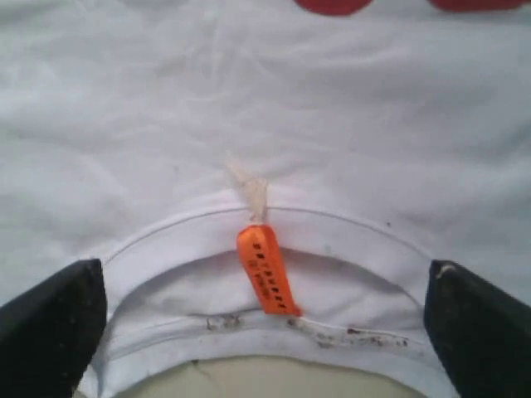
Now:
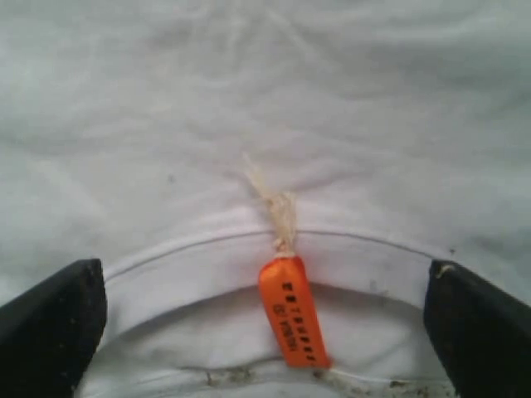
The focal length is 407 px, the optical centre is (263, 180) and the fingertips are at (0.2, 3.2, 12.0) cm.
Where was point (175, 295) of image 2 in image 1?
[179, 255]
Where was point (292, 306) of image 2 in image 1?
[262, 262]
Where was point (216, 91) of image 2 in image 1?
[205, 105]
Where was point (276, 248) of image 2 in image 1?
[250, 219]
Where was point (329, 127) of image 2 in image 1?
[289, 130]
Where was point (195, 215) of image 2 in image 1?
[193, 195]
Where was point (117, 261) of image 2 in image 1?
[138, 230]
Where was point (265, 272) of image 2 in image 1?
[241, 236]
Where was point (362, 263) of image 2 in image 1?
[318, 232]
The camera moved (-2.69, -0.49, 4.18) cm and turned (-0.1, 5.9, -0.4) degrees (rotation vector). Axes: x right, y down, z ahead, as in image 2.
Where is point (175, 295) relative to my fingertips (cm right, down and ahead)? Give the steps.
Same point in image 1: (179, 255)
Lens distortion: small
Without the rotation = (179, 255) rotated by (0.1, -5.9, 0.4) degrees = (134, 256)
Parallax in x = 134 - 175 = -41 px
Pixels from centre = 134 - 263 = -129 px
Depth = (focal length * move right - pixels from centre * move ahead) / parallax = (407 * (-2.69) - (-129) * 4.18) / (-41) = (-1094.83 - (-539.22)) / (-41) = -555.61 / (-41) = 13.6 cm
Right of the camera = (x - centre x) * depth / focal length = (175 - 263) * 13.6 / 407 = -2.9 cm
Down from the camera = (y - centre y) * depth / focal length = (295 - 180) * 13.6 / 407 = 3.8 cm
Offset = (right, down, depth) - fingertips = (-2.9, 3.8, 13.6) - (0.2, 3.2, 12.0) = (-3.1, 0.6, 1.6) cm
Is that point where the fingertips would close? maybe
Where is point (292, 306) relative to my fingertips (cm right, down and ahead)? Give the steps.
Same point in image 1: (262, 262)
Lens distortion: small
Without the rotation = (262, 262) rotated by (0.1, -5.9, 0.4) degrees = (219, 262)
Parallax in x = 219 - 292 = -73 px
Pixels from centre = 219 - 263 = -44 px
Depth = (focal length * move right - pixels from centre * move ahead) / parallax = (407 * (-2.69) - (-44) * 4.18) / (-73) = (-1094.83 - (-183.92)) / (-73) = -910.91 / (-73) = 12.5 cm
Right of the camera = (x - centre x) * depth / focal length = (292 - 263) * 12.5 / 407 = 0.9 cm
Down from the camera = (y - centre y) * depth / focal length = (306 - 180) * 12.5 / 407 = 3.9 cm
Offset = (right, down, depth) - fingertips = (0.9, 3.9, 12.5) - (0.2, 3.2, 12.0) = (0.7, 0.7, 0.5) cm
Is that point where the fingertips would close? yes
